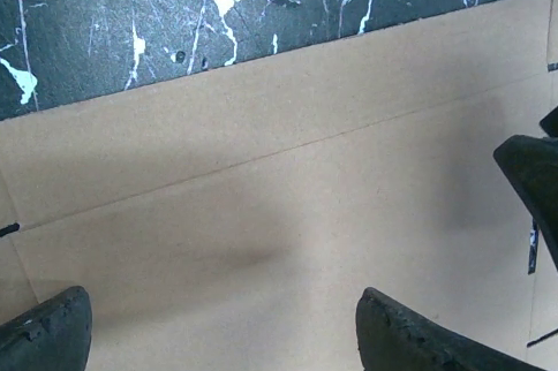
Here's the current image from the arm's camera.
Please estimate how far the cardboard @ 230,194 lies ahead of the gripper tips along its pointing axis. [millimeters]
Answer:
~28 millimeters.
